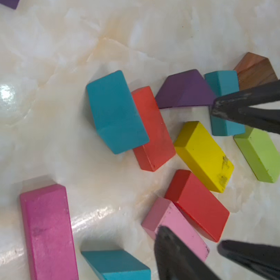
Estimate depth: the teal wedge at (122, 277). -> 16.3 centimetres
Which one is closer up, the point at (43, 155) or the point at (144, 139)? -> the point at (43, 155)
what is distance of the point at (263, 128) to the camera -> 18.0 centimetres
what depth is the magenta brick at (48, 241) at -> 14.5 centimetres
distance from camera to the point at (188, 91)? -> 20.5 centimetres
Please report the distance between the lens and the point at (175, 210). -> 21.5 centimetres
